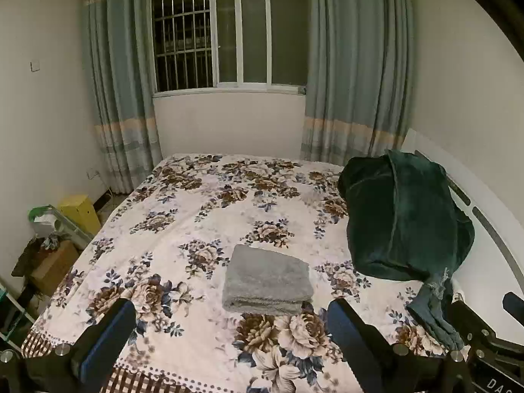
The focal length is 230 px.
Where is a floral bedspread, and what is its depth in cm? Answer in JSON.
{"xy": [213, 197], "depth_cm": 123.1}
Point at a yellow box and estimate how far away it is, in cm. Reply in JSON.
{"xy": [79, 212], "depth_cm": 150.5}
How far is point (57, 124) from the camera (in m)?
1.346
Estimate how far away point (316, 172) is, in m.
1.403
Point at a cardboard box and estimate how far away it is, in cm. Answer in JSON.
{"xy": [52, 262], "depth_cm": 122.2}
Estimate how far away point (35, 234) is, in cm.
124.3
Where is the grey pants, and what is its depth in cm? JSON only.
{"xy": [267, 280], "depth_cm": 73.4}
